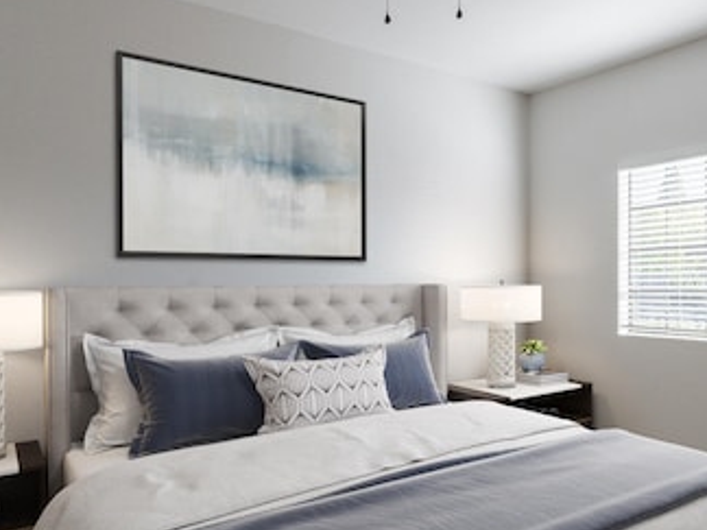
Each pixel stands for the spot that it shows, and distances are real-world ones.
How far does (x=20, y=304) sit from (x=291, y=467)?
1.33m

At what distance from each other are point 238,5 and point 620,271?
8.92ft

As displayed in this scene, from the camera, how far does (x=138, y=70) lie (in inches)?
131

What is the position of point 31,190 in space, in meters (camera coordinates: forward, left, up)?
(3.15, 1.36, 0.32)

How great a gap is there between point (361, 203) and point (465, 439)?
6.02 feet

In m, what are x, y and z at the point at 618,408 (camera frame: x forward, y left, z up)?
(3.84, -1.73, -0.94)

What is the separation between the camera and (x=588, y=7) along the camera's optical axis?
3101 mm

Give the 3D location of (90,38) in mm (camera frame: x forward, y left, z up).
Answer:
(3250, 1151, 1033)

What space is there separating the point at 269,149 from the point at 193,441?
64.2 inches

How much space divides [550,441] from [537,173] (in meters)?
2.64

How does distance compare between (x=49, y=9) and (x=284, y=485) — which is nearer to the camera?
(x=284, y=485)

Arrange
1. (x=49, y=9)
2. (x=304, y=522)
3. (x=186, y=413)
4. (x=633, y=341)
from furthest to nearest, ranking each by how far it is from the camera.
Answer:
(x=633, y=341)
(x=49, y=9)
(x=186, y=413)
(x=304, y=522)

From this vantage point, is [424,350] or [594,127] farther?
[594,127]

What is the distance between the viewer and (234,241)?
3520 millimetres

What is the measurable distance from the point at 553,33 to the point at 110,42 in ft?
7.37

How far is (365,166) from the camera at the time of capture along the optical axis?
12.7 ft

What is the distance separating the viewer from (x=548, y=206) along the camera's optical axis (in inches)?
174

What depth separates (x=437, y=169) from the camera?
13.7ft

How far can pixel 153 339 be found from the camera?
10.6 ft

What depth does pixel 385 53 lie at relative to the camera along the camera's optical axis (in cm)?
395

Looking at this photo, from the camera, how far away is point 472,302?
3.94 meters

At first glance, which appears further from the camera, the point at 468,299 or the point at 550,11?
the point at 468,299

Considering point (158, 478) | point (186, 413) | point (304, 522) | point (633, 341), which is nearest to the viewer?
point (304, 522)
